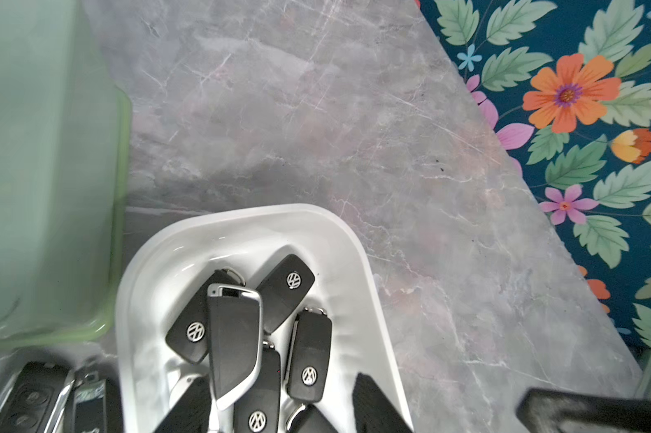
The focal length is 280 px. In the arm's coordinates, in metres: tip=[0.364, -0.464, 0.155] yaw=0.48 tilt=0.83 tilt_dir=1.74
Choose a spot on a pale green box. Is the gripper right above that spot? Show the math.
Pale green box: at (12, 199)
Where the gripper would land: (240, 359)
Error right in the image ≈ -0.108 m
Error up in the image ≈ 0.066 m
Image right, in the arm's axes = (cos(yaw), sin(yaw)) = (cos(0.48), sin(0.48)) = (0.887, 0.462)
Image up, in the arm's axes = (-sin(yaw), cos(yaw)) = (-0.462, 0.887)
Move = error right × image right + error up × image up = -0.108 × (0.887, 0.462) + 0.066 × (-0.462, 0.887) = (-0.126, 0.009) m
New position = tip + move = (0.364, -0.464) + (-0.126, 0.009) = (0.238, -0.455) m
Distance to move = √((-0.126)² + 0.009²) = 0.126 m
Lined up (within 0.02 m)? 0.126 ≥ 0.02, so no
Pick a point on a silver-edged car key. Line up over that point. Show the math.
Silver-edged car key: at (235, 344)
Where the gripper would land: (240, 359)
Error right in the image ≈ -0.004 m
Error up in the image ≈ 0.009 m
Image right, in the arm's axes = (cos(yaw), sin(yaw)) = (cos(0.48), sin(0.48)) = (0.887, 0.462)
Image up, in the arm's axes = (-sin(yaw), cos(yaw)) = (-0.462, 0.887)
Move = error right × image right + error up × image up = -0.004 × (0.887, 0.462) + 0.009 × (-0.462, 0.887) = (-0.008, 0.006) m
New position = tip + move = (0.364, -0.464) + (-0.008, 0.006) = (0.356, -0.458) m
Distance to move = √((-0.008)² + 0.006²) = 0.010 m
Already lined up (within 0.02 m)? 0.010 < 0.02, so yes
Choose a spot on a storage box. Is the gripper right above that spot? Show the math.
Storage box: at (342, 268)
Where the gripper would land: (240, 359)
Error right in the image ≈ 0.079 m
Error up in the image ≈ 0.060 m
Image right, in the arm's axes = (cos(yaw), sin(yaw)) = (cos(0.48), sin(0.48)) = (0.887, 0.462)
Image up, in the arm's axes = (-sin(yaw), cos(yaw)) = (-0.462, 0.887)
Move = error right × image right + error up × image up = 0.079 × (0.887, 0.462) + 0.060 × (-0.462, 0.887) = (0.042, 0.090) m
New position = tip + move = (0.364, -0.464) + (0.042, 0.090) = (0.406, -0.374) m
Distance to move = √(0.042² + 0.090²) = 0.099 m
Lined up (within 0.02 m)? 0.099 ≥ 0.02, so no
